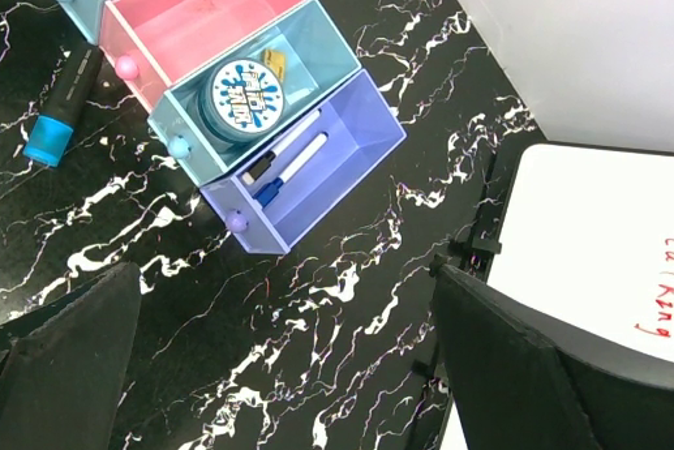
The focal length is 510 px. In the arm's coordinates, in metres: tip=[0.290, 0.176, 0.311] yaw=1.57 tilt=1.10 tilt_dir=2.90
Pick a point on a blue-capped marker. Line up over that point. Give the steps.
Blue-capped marker: pixel (58, 119)
Spot straight below the gripper: (129, 292)
Gap right in the picture ≈ -0.063 m
Gap up in the picture ≈ 0.131 m
Picture right, in the arm's axes = (cos(yaw), sin(yaw)) = (cos(1.57), sin(1.57)) = (0.001, 1.000)
Picture up, in the arm's axes = (-sin(yaw), cos(yaw)) = (-1.000, 0.001)
Move = gap right * picture right + gap up * picture up = -0.063 * (0.001, 1.000) + 0.131 * (-1.000, 0.001) = (-0.131, -0.063) m
New position = tip + move = (0.290, 0.176) + (-0.131, -0.063) = (0.159, 0.113) m
Distance to move = sqrt((-0.131)^2 + (-0.063)^2) = 0.145 m
Lined up already (within 0.02 m)? 0.145 >= 0.02, so no
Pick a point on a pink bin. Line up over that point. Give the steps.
Pink bin: pixel (171, 26)
Spot straight below the gripper: (129, 292)
Gap right in the picture ≈ 0.023 m
Gap up in the picture ≈ 0.233 m
Picture right, in the arm's axes = (cos(yaw), sin(yaw)) = (cos(1.57), sin(1.57)) = (0.001, 1.000)
Picture up, in the arm's axes = (-sin(yaw), cos(yaw)) = (-1.000, 0.001)
Move = gap right * picture right + gap up * picture up = 0.023 * (0.001, 1.000) + 0.233 * (-1.000, 0.001) = (-0.233, 0.023) m
New position = tip + move = (0.290, 0.176) + (-0.233, 0.023) = (0.057, 0.199) m
Distance to move = sqrt((-0.233)^2 + 0.023^2) = 0.234 m
Lined up already (within 0.02 m)? 0.234 >= 0.02, so no
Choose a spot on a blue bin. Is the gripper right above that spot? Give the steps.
Blue bin: pixel (322, 60)
Spot straight below the gripper: (129, 292)
Gap right in the picture ≈ 0.161 m
Gap up in the picture ≈ 0.216 m
Picture right, in the arm's axes = (cos(yaw), sin(yaw)) = (cos(1.57), sin(1.57)) = (0.001, 1.000)
Picture up, in the arm's axes = (-sin(yaw), cos(yaw)) = (-1.000, 0.001)
Move = gap right * picture right + gap up * picture up = 0.161 * (0.001, 1.000) + 0.216 * (-1.000, 0.001) = (-0.216, 0.161) m
New position = tip + move = (0.290, 0.176) + (-0.216, 0.161) = (0.074, 0.337) m
Distance to move = sqrt((-0.216)^2 + 0.161^2) = 0.269 m
Lined up (within 0.02 m)? 0.269 >= 0.02, so no
